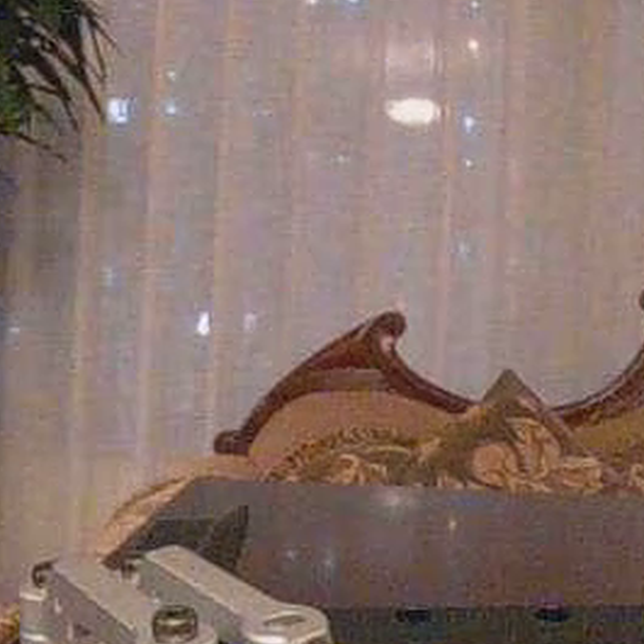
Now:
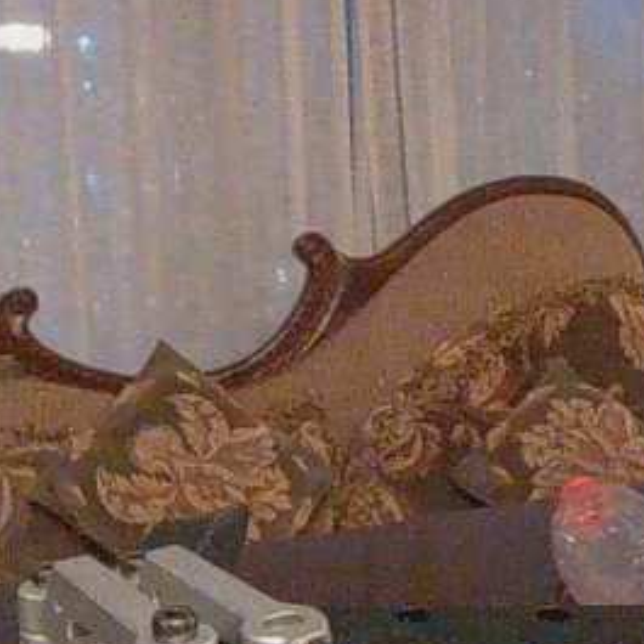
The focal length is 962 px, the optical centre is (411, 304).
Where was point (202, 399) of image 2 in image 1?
[538, 425]
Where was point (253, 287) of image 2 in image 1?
[602, 336]
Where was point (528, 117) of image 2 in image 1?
out of view
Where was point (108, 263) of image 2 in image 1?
[470, 309]
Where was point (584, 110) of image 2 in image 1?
out of view
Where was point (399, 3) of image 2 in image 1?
out of view
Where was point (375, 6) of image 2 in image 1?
out of view
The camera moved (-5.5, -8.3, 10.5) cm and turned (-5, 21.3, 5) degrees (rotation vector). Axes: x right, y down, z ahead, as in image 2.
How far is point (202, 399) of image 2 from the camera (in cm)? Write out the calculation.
Match in image 1: (538, 425)
Lens distortion: small
With the camera's turn undone = (538, 425) rotated by (5, -21.3, -5) degrees = (182, 345)
Disparity in y = 345 - 399 = -54 px
Pixels from centre = 345 - 304 = 41 px
Depth = (focal length · move down - pixels from centre · move ahead) / disparity = (962 · (-8.3) - 41 · 10.5) / (-54) = (-7984.6 - 430.5) / (-54) = -8415.1 / (-54) = 155.8 cm
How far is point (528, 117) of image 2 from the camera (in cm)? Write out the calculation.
Match in image 1: out of view, so can't triangulate
Depth by eye ≈ 283.4 cm
